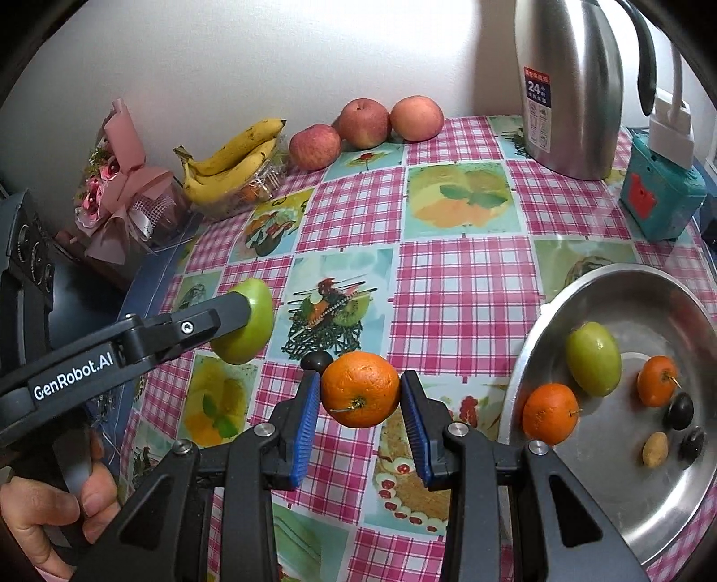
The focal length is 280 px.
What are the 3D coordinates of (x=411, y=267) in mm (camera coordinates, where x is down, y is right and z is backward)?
(-37, 48, -243)

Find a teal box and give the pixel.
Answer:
[659, 197]

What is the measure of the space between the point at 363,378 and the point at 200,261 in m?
0.40

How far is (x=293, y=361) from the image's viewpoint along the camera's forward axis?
0.25 meters

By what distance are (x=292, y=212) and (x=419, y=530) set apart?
14.80 inches

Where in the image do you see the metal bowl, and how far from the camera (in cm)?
(538, 340), 14.5 cm

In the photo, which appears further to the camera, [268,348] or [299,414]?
[268,348]

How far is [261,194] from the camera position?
384mm

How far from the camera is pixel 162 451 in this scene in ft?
0.85

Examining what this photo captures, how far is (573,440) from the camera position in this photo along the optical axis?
0.427 ft

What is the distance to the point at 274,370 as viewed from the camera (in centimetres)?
25.1

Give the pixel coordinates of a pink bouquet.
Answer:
[121, 188]

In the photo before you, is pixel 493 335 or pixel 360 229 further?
pixel 360 229

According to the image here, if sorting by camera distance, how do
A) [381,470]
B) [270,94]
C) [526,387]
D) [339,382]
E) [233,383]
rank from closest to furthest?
[339,382] < [526,387] < [381,470] < [233,383] < [270,94]

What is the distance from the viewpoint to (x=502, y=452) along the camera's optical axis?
0.07 m

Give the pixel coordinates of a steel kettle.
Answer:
[569,85]

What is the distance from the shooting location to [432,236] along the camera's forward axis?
0.813 ft

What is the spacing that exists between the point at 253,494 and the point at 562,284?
0.24m

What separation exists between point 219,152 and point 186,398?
0.39 meters

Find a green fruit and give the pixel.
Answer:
(594,358)

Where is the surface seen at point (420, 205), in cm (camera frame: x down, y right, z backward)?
(-10.8, 6.6, -26.9)

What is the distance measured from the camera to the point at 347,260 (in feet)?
0.91
